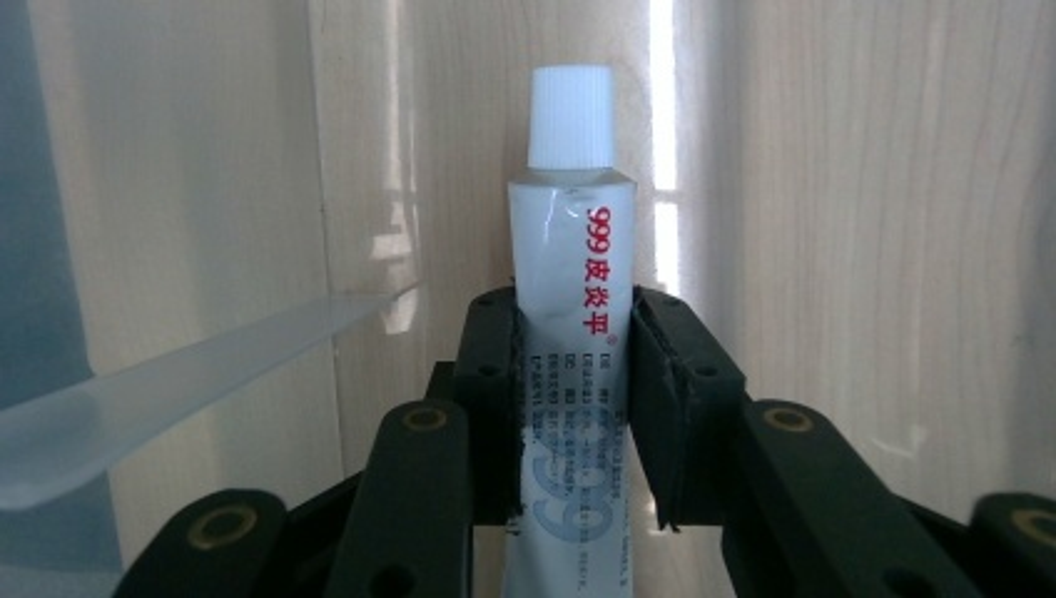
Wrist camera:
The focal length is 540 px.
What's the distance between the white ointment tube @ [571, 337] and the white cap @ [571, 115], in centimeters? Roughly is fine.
~3 centimeters
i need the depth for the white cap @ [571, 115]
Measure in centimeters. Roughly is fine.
~8 centimeters
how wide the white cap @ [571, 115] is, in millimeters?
~13 millimeters
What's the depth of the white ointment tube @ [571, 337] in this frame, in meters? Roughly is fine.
~0.09 meters
